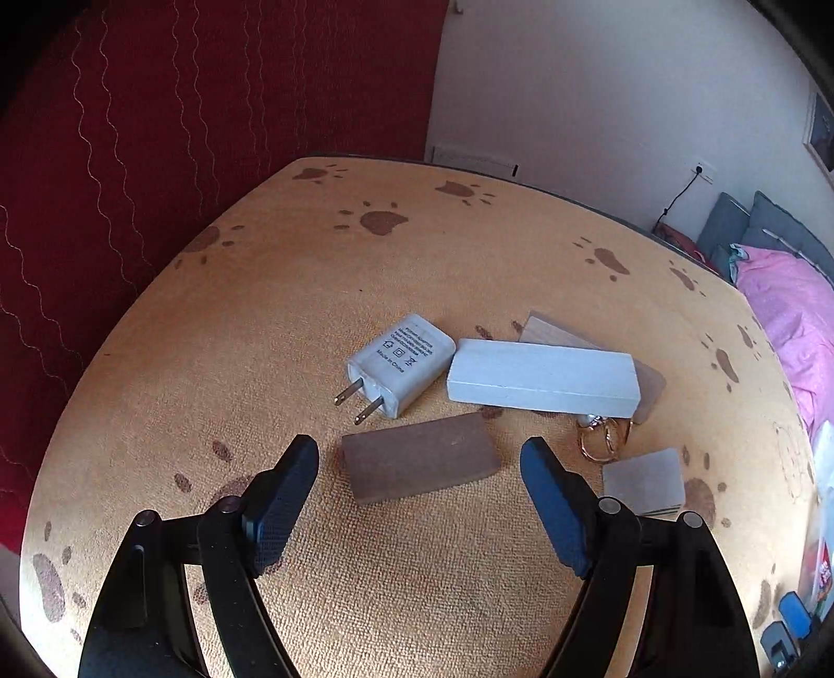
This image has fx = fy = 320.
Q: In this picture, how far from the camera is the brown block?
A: 12.0 cm.
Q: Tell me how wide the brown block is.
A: 2.8 cm.
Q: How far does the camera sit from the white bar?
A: 13.5 cm.
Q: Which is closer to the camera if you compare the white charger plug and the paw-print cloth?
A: The white charger plug.
